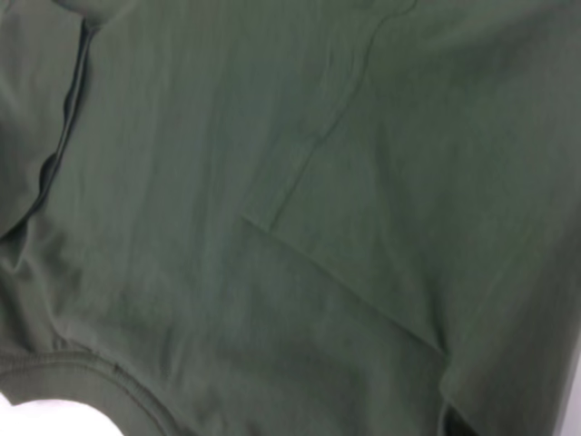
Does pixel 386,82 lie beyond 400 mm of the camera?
no
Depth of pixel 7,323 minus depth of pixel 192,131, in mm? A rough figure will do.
The distance from the camera to pixel 7,323 exceeds that to pixel 192,131 by 61 mm.
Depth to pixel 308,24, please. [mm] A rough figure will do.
The z-distance from the camera to pixel 308,24 is 278 mm.
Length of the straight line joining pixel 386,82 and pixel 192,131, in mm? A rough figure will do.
The straight-line distance between pixel 386,82 and pixel 192,131 is 120 mm.
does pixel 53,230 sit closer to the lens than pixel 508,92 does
no
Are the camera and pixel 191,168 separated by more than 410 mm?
no
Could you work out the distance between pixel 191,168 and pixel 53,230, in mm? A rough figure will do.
A string stretched from pixel 191,168 to pixel 53,230 would measure 123 mm.
